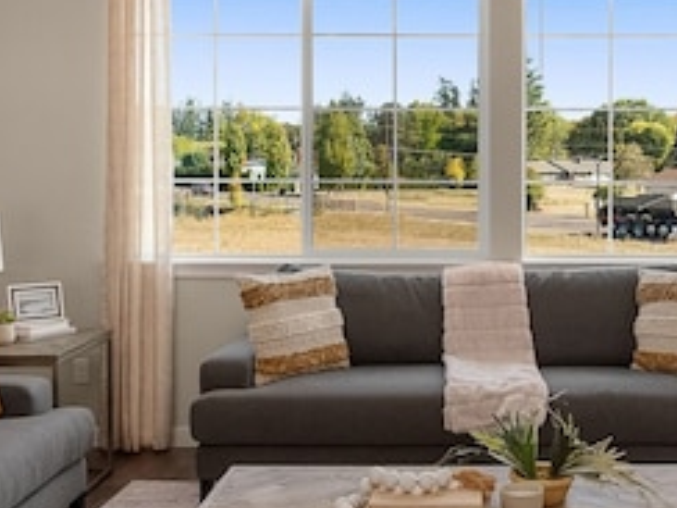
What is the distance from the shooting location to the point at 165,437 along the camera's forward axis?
5.30 meters

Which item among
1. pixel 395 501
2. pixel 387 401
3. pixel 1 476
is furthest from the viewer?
pixel 387 401

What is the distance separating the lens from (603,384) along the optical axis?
13.7 ft

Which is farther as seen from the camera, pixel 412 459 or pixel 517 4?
pixel 517 4

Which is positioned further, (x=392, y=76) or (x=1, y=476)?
(x=392, y=76)

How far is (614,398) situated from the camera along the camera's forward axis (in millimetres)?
4073

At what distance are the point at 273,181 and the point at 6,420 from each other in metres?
1.88

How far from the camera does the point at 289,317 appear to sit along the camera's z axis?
4584 millimetres

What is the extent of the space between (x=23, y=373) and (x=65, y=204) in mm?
1038

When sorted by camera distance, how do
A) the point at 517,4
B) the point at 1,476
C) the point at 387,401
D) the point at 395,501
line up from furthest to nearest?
the point at 517,4 > the point at 387,401 > the point at 1,476 > the point at 395,501

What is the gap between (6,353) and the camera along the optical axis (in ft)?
14.8

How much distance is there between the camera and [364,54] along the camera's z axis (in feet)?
17.3

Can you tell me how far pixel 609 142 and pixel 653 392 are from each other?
60.4 inches

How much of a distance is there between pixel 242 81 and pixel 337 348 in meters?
1.54

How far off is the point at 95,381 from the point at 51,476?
1.42 meters

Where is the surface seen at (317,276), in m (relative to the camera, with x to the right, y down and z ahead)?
(-0.08, 0.09, 4.72)

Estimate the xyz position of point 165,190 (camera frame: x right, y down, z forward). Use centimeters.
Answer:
(-80, -31, 520)

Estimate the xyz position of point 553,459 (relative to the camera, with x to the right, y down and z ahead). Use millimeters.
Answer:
(589, 560, 2873)

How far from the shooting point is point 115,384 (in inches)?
208

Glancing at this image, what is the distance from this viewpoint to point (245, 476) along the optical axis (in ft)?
10.8

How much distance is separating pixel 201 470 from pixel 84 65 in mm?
2114

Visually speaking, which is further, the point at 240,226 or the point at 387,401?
the point at 240,226

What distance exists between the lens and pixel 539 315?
469 centimetres
